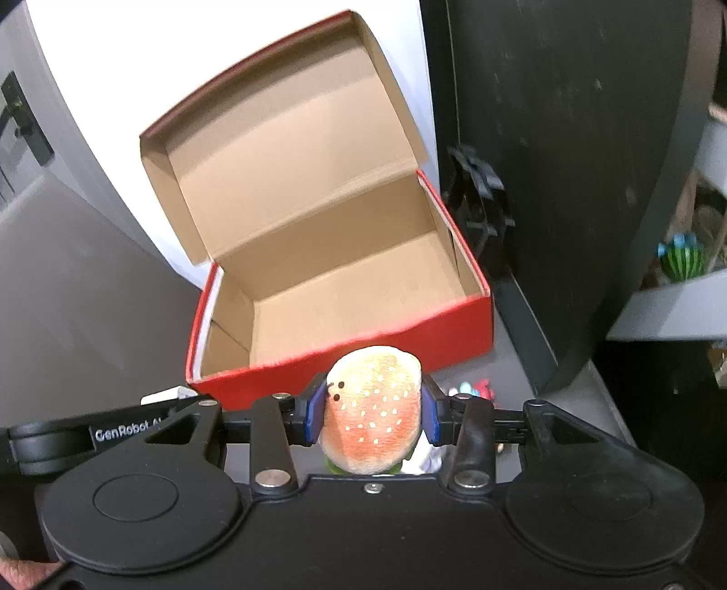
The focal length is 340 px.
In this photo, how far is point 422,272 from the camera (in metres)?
0.417

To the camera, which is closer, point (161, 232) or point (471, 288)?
point (471, 288)

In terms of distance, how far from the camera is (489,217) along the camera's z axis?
11.94 inches

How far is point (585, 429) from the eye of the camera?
2.78 inches

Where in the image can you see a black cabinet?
(568,159)

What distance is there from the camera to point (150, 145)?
338 millimetres

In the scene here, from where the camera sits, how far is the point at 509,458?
250mm

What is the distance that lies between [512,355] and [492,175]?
0.573ft

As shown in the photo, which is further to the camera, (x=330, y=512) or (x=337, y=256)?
(x=337, y=256)

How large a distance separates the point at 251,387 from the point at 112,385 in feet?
0.507

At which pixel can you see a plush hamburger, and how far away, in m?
(370,415), 0.112 m

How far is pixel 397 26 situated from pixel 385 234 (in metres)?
0.278

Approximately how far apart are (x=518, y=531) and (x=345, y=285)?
41.7 cm

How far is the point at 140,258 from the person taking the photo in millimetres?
359

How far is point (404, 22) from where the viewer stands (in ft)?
0.986

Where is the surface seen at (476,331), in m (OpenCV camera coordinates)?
(0.089, 0.024, 0.280)

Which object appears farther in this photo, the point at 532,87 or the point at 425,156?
the point at 425,156

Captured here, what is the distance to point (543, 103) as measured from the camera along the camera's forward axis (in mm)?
206

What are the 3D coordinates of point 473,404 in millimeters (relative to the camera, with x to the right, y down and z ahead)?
(29, 29, 92)
